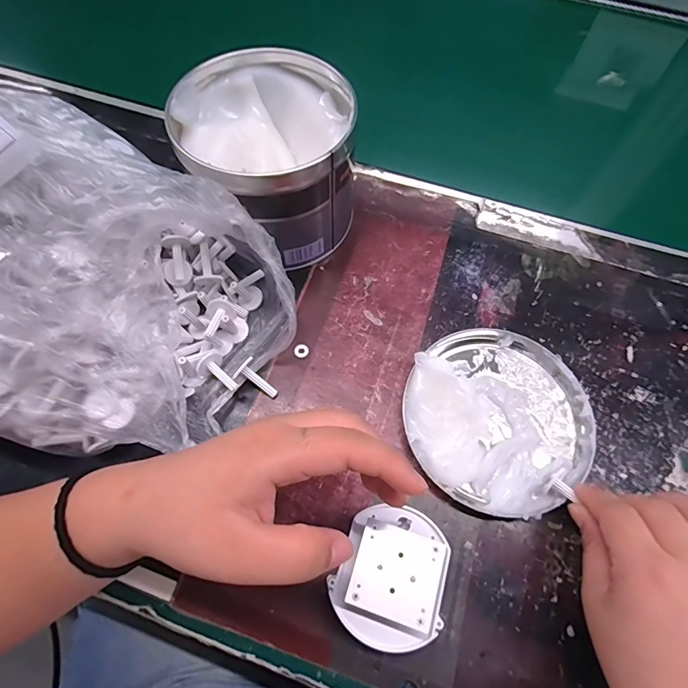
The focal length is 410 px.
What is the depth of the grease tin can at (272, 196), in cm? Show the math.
Endpoints: (288, 48), (288, 271)
True size: about 17.3 cm
Apparent size = 271 - 48 = 223 px
Depth = focal length * true size / apparent size = 410 * 17.3 / 223 = 31.8 cm
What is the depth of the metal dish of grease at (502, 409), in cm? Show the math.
Endpoints: (402, 423), (595, 423)
True size: about 13.3 cm
Apparent size = 595 - 402 = 193 px
Depth = focal length * true size / apparent size = 410 * 13.3 / 193 = 28.3 cm
